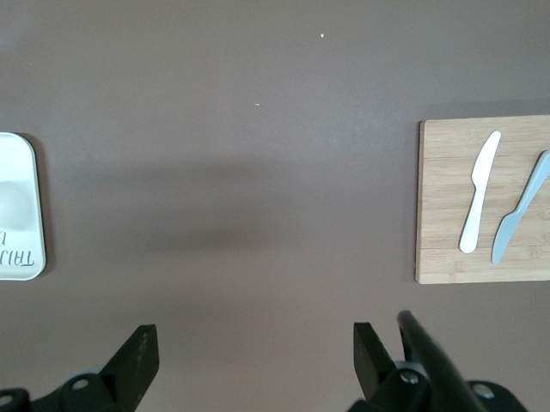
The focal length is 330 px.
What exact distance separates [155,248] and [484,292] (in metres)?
0.505

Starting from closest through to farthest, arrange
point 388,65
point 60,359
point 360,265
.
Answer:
point 388,65
point 360,265
point 60,359

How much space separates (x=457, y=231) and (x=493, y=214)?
2.17 inches

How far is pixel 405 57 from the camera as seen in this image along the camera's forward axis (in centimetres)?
45.2

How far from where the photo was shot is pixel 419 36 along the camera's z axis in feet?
1.465

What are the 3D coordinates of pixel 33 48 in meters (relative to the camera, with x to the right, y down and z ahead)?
(-0.335, -0.219, 0.454)

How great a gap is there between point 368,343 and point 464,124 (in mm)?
428

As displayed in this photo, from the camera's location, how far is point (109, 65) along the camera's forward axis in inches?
18.01

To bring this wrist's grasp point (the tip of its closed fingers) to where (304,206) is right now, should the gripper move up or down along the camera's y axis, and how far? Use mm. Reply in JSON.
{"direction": "up", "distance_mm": 61}

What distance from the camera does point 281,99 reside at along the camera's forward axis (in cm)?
46.4

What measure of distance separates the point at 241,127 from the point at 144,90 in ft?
0.472

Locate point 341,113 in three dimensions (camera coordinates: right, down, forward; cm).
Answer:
(9.0, -13.1, 46.6)

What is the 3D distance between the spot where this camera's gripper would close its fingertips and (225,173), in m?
0.342

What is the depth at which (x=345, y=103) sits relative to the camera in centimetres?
46.3

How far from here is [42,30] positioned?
1.477ft

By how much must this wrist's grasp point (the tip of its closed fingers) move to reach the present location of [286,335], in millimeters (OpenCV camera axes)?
(26, 141, 358)

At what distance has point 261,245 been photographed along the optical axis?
19.61 inches

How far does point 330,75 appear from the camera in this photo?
1.499 ft

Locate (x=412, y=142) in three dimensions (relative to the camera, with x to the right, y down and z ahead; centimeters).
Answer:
(19.3, -9.2, 47.1)

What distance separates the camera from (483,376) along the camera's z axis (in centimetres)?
52.8

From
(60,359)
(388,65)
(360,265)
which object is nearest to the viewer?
(388,65)

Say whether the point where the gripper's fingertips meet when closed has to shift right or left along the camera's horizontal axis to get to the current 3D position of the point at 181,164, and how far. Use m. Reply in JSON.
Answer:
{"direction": "left", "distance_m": 0.127}

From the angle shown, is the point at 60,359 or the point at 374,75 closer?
the point at 374,75

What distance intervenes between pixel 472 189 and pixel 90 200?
553 millimetres

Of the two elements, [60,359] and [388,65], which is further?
[60,359]

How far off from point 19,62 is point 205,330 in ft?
1.540

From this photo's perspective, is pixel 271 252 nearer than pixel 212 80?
No
